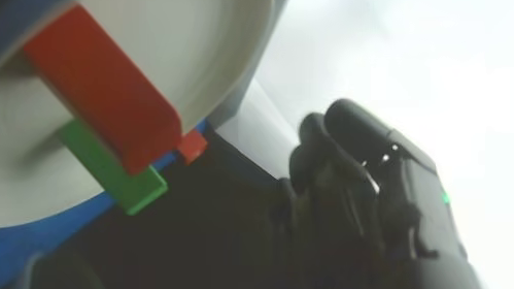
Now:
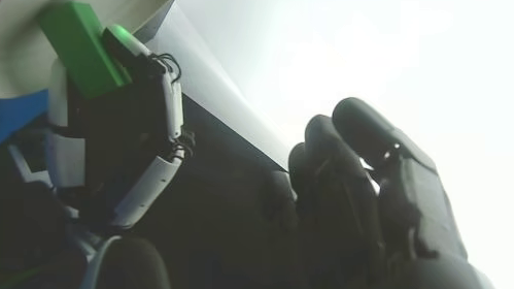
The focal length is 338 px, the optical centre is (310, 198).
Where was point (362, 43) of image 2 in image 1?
[472, 119]
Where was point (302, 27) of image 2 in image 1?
[393, 101]
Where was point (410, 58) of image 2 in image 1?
out of view
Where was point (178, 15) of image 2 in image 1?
[259, 93]
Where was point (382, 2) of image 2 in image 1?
[504, 70]
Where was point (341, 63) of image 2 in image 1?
[443, 141]
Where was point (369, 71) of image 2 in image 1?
[482, 151]
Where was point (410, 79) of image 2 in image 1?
out of view
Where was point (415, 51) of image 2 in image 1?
out of view
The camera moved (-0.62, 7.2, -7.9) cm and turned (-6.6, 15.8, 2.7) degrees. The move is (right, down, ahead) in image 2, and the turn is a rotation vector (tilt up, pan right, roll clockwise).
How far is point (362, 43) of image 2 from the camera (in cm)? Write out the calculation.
Match in image 1: (472, 119)
Lens distortion: small
Without the rotation = (472, 119) rotated by (6.6, -15.8, -2.7) degrees = (367, 80)
Shift in y = 80 - 43 = 37 px
Pixels from centre = 80 - 198 = -118 px
Depth = (focal length * move down - pixels from centre * move ahead) / shift = (338 * 7.2 - (-118) * (-7.9)) / 37 = (2433.6 - 932.2) / 37 = 1501.4 / 37 = 40.6 cm
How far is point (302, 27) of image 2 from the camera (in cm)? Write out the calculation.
Match in image 1: (393, 101)
Lens distortion: small
Without the rotation = (393, 101) rotated by (6.6, -15.8, -2.7) degrees = (294, 59)
Shift in y = 59 - 27 = 32 px
Pixels from centre = 59 - 198 = -139 px
Depth = (focal length * move down - pixels from centre * move ahead) / shift = (338 * 7.2 - (-139) * (-7.9)) / 32 = (2433.6 - 1098.1) / 32 = 1335.5 / 32 = 41.7 cm
